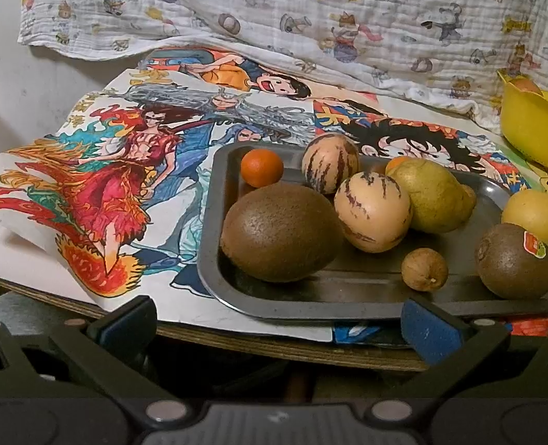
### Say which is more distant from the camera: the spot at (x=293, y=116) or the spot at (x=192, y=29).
spot at (x=192, y=29)

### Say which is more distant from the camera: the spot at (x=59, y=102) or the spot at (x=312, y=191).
spot at (x=59, y=102)

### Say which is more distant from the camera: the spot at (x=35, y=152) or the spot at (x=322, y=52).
spot at (x=322, y=52)

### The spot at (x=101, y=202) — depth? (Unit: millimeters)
260

